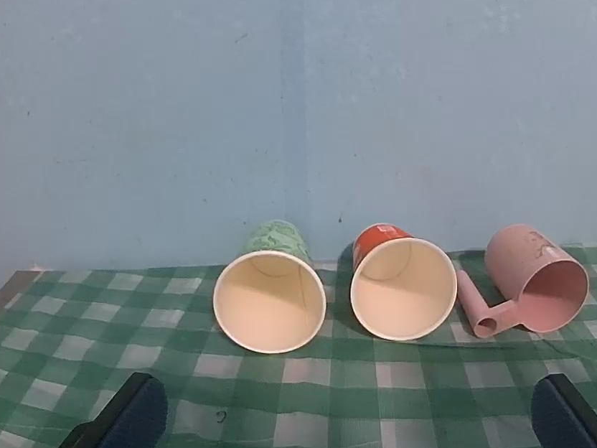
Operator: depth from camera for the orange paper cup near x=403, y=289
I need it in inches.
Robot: 15.1 in.
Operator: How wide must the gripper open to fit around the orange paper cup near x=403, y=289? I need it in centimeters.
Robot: 8.7 cm.
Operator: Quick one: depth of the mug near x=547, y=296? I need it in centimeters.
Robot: 39.4 cm.
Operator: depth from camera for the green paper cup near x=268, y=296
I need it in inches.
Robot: 14.9 in.
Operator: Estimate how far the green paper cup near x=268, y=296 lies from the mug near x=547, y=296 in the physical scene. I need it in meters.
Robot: 0.263 m.
